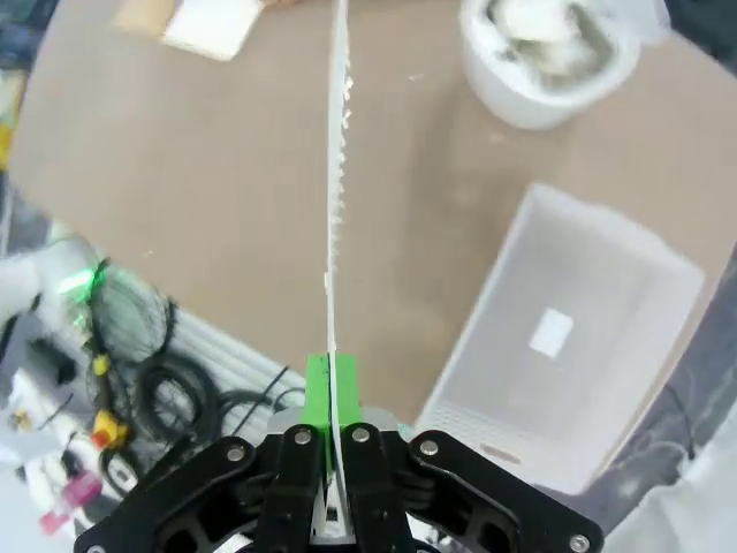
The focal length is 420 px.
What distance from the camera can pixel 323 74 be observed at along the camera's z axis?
44.5 cm

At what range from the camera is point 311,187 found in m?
0.476

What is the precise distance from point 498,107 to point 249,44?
1.041 feet

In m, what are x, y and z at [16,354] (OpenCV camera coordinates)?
(-0.991, 0.196, 0.866)

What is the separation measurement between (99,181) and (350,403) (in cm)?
63.0

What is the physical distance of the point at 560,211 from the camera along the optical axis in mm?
417

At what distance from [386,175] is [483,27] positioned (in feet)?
0.671

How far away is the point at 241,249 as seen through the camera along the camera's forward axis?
20.17 inches

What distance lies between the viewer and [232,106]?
1.567 ft

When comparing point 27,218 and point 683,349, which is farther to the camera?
point 27,218

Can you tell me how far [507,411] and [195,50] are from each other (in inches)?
24.44

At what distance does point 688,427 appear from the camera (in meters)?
1.233

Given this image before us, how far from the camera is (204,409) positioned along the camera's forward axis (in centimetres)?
73.2

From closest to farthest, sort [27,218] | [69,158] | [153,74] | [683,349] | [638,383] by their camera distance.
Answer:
1. [638,383]
2. [683,349]
3. [153,74]
4. [69,158]
5. [27,218]

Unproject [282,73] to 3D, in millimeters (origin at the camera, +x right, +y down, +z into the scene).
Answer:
(-104, -255, 455)

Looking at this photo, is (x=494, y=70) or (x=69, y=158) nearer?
(x=494, y=70)

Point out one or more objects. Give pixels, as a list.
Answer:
- bin (508,98)
- sheet (335,173)

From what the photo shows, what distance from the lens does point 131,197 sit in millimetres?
539
